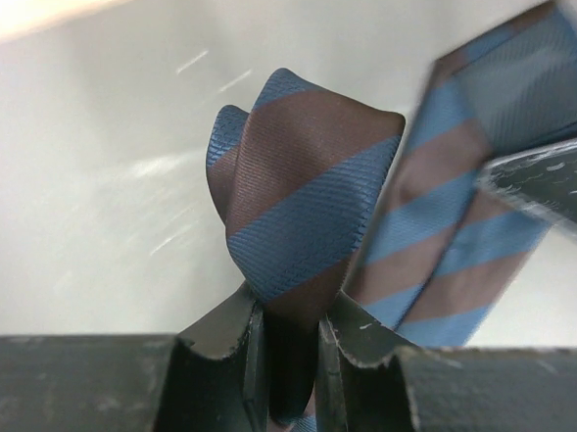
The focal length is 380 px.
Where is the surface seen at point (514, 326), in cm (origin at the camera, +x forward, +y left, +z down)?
(19.6, -11.7, 5.7)

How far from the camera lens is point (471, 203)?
179mm

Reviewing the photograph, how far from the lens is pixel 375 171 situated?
8.8 cm

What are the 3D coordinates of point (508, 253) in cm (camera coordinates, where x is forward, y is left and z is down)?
(18.3, -10.7, 1.8)

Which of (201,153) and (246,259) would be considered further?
(201,153)

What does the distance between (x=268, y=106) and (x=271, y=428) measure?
90mm

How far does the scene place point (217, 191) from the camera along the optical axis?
4.02 inches

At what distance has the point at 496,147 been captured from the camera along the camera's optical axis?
0.559 ft

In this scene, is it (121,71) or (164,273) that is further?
(164,273)

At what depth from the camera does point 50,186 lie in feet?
0.641

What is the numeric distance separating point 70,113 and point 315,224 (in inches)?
6.08

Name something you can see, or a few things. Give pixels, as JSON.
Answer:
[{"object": "striped tie", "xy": [304, 196]}]

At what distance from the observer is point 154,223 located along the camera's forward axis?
196 mm

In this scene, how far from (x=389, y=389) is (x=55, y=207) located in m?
0.211

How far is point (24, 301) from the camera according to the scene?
0.218 meters

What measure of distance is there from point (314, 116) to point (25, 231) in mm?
191

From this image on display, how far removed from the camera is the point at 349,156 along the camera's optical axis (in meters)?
0.085
